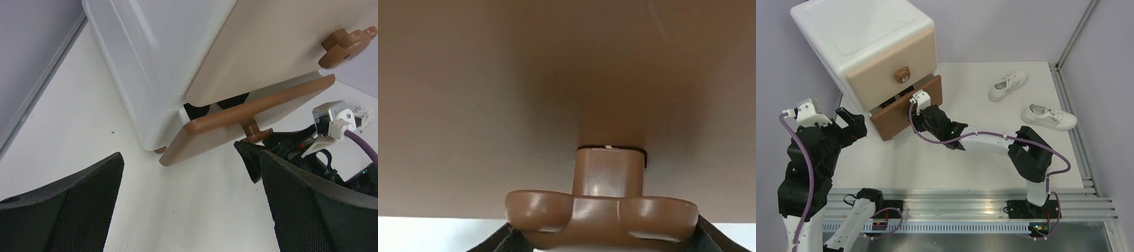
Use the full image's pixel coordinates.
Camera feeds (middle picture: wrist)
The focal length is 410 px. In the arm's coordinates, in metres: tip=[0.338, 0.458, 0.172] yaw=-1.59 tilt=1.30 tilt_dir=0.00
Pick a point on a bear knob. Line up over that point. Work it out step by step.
Bear knob: pixel (603, 216)
Going straight down, the gripper lands at: (608, 221)
Gap right in the picture ≈ 0.000 m
Gap up in the picture ≈ -0.009 m
Picture right, in the arm's axes = (cos(yaw), sin(yaw)) = (cos(-1.59), sin(-1.59)) = (-0.019, -1.000)
Picture up, in the arm's axes = (-sin(yaw), cos(yaw)) = (1.000, -0.019)
Move = gap right × picture right + gap up × picture up = 0.000 × (-0.019, -1.000) + (-0.009) × (1.000, -0.019) = (-0.009, 0.000) m
Target = tip + move = (0.338, 0.458) + (-0.009, 0.000) = (0.329, 0.458) m
Length of the move = √((-0.009)² + 0.000²) = 0.009 m
Lined up before moving (within 0.02 m)? 0.009 < 0.02, so yes
